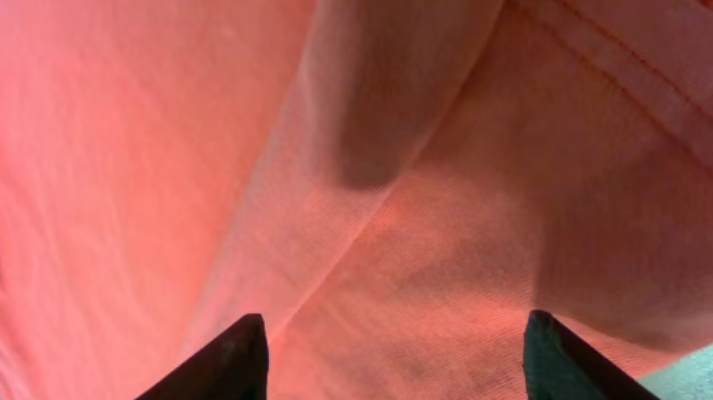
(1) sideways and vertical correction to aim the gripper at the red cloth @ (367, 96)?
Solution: Left 0.2 in; up 1.7 in
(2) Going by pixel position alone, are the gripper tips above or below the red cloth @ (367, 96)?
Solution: Below
